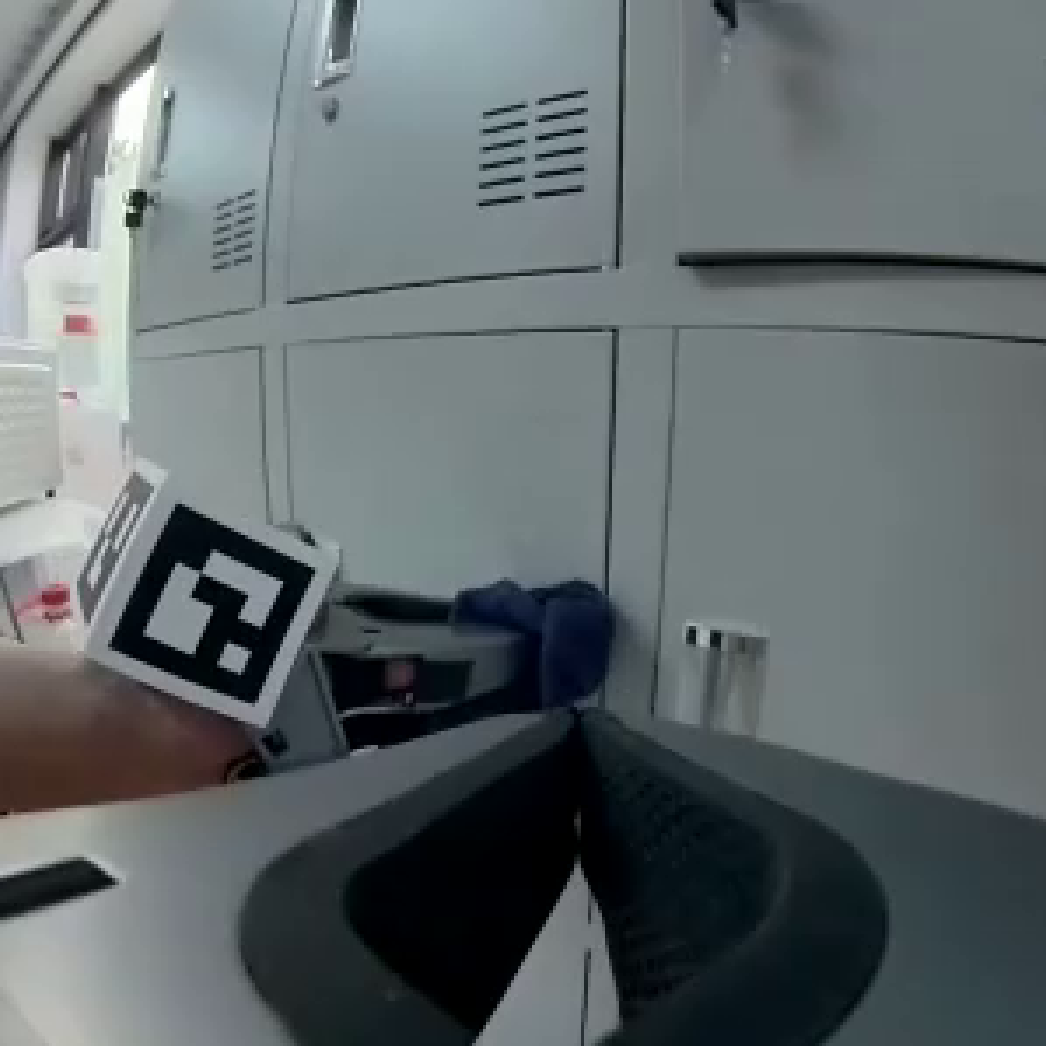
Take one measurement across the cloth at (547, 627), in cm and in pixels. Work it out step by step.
True size ≈ 7.4 cm
Edges: (500, 580), (599, 679)
Size in pixels = sqrt((599 - 500)^2 + (679 - 580)^2) = 140 px
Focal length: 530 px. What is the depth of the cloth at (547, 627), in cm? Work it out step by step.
Depth = focal length * true size / size in pixels = 530 * 7.4 / 140 = 28.0 cm
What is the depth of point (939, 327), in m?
0.201
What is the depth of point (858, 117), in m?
0.194
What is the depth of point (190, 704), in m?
0.147
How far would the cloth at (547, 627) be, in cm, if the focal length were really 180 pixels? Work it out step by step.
Depth = focal length * true size / size in pixels = 180 * 7.4 / 140 = 9.5 cm
